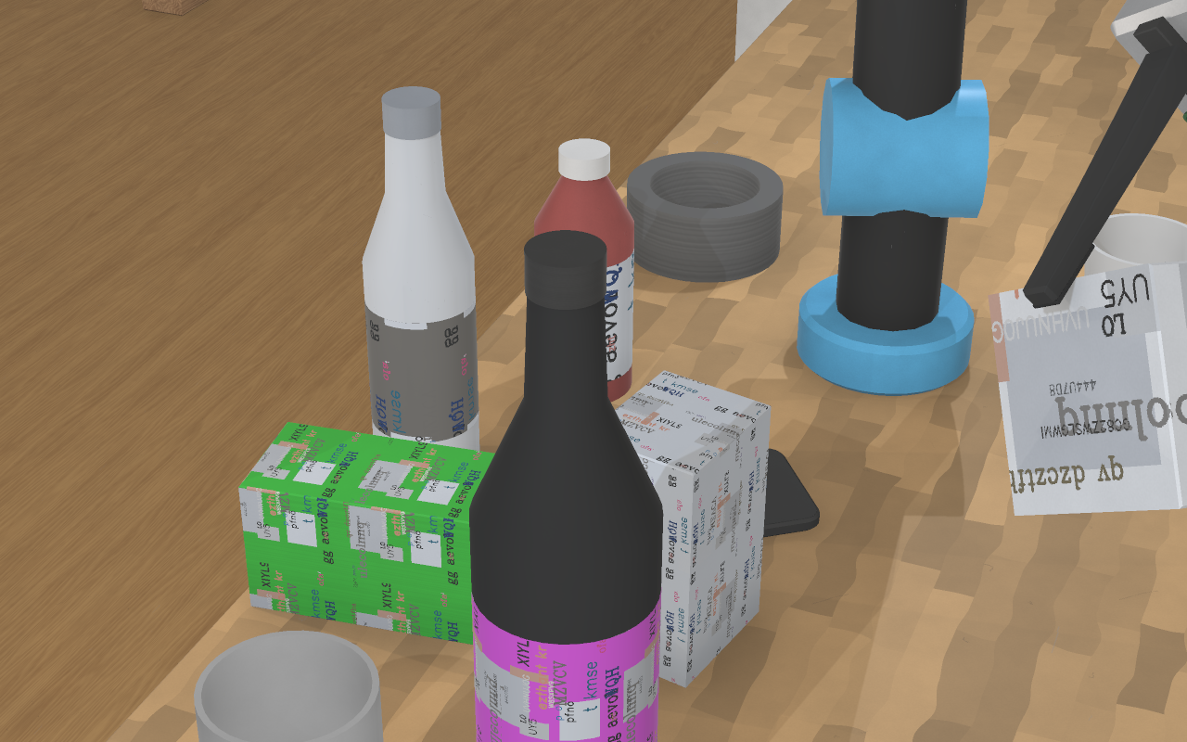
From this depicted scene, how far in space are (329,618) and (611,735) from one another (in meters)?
0.266

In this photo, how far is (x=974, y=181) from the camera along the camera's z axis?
1.139 meters

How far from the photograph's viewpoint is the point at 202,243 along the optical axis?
121.23 inches

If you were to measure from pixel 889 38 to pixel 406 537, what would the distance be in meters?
0.406

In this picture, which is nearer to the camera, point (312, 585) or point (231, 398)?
point (312, 585)

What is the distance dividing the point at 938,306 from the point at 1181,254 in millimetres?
150

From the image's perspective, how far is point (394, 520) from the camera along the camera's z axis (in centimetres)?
96.6

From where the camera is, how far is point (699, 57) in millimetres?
3758

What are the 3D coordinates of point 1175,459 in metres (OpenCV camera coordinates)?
(0.177, 0.027, 0.598)

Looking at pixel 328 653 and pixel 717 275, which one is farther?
pixel 717 275

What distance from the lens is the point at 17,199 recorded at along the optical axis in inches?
126.40

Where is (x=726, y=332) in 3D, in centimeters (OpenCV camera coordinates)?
(8.6, -2.5, 127.1)

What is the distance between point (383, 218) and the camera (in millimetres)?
1034

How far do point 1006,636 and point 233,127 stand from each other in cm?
266.4

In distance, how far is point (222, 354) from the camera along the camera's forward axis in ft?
9.129

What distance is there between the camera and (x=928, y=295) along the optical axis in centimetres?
119.9
